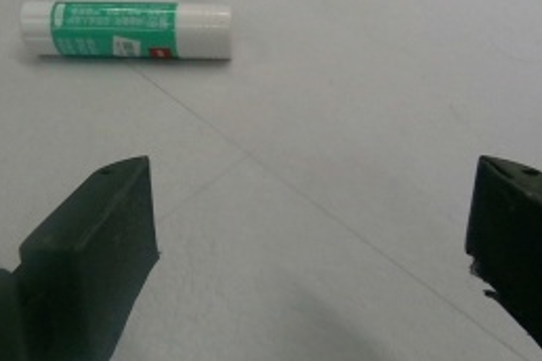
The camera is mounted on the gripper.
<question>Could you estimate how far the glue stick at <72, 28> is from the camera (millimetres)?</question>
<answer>206 millimetres</answer>
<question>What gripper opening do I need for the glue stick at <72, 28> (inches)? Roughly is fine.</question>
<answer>1 inch</answer>
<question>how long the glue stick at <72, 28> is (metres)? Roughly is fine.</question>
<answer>0.09 metres</answer>
